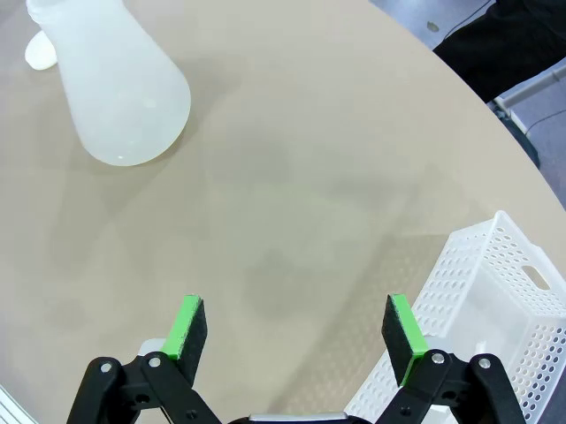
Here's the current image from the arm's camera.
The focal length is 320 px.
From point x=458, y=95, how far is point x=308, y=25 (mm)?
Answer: 193 mm
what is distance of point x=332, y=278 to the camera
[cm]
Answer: 26.8 cm
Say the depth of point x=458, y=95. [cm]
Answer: 32.5 cm
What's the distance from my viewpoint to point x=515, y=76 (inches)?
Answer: 25.7 in
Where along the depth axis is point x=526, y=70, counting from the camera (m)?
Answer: 0.609 m
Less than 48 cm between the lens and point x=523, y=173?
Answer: yep
